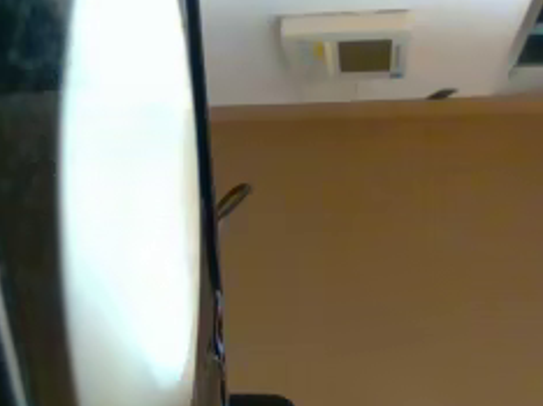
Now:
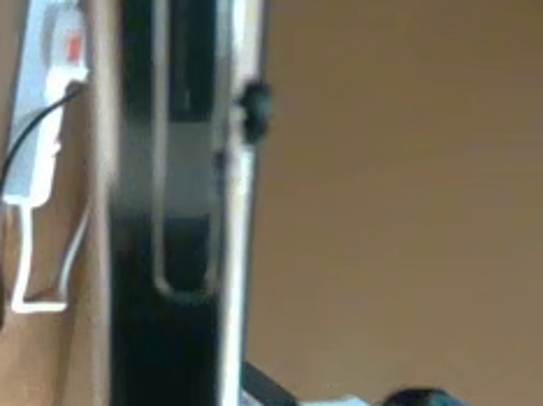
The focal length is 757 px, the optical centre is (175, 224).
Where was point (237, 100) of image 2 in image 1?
moved
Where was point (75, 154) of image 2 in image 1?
hidden
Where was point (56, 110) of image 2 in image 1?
hidden
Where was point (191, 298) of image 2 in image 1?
moved
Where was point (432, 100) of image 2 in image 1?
[535, 294]
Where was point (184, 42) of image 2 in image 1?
moved
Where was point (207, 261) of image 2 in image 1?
moved
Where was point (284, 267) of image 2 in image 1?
out of view
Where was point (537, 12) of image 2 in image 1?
out of view
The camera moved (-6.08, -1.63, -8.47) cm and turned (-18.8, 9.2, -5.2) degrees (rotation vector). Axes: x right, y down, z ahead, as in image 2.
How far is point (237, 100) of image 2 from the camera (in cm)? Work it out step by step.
Match in image 1: it moved, so can't triangulate
Estimated depth ≈ 5.5 cm
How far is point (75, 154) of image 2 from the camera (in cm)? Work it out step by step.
Match in image 1: hidden, so can't triangulate
Estimated depth ≈ 81.3 cm
